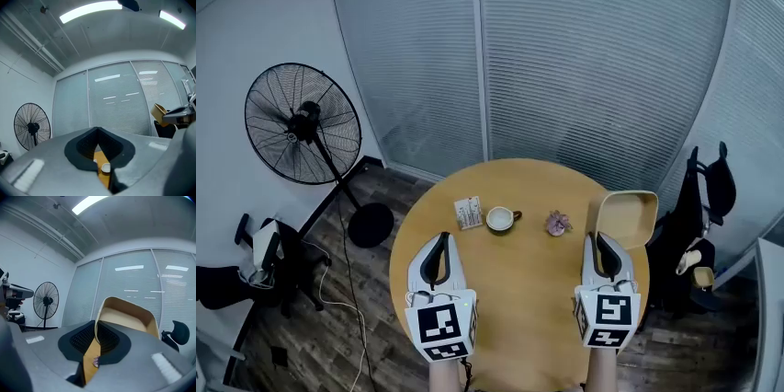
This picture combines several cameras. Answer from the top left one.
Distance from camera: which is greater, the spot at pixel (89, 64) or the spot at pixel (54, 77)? The spot at pixel (54, 77).
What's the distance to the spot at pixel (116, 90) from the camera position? 1.03 m.
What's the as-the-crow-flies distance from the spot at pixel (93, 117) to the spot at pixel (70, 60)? 1.88 m.
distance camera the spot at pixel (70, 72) 1.44 m.
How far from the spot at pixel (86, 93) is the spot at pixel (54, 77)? 1.41 m.
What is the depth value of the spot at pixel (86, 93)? 1.15 m.
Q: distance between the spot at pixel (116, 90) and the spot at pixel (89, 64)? 0.97 m.
